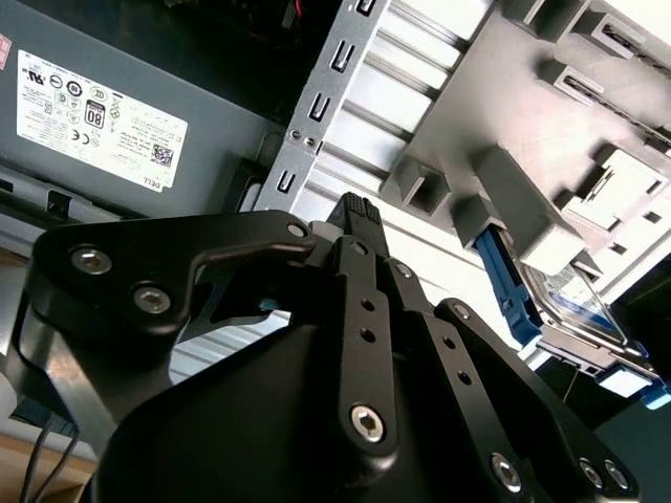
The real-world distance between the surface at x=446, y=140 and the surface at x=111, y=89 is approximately 10.0 inches.
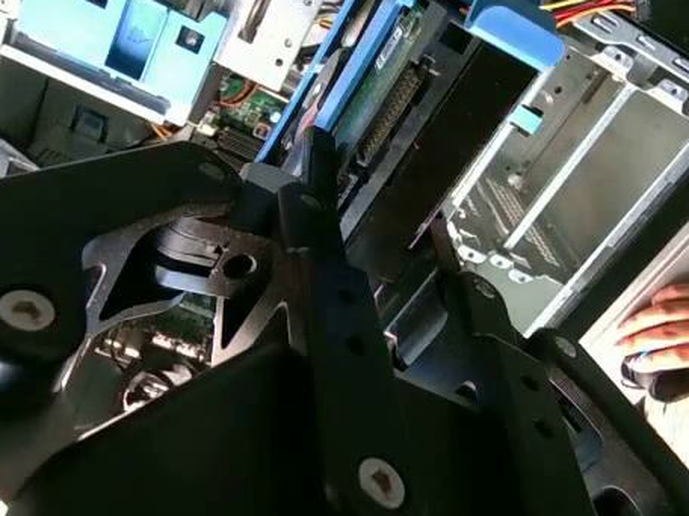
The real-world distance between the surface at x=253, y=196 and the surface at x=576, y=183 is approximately 13.6 inches.
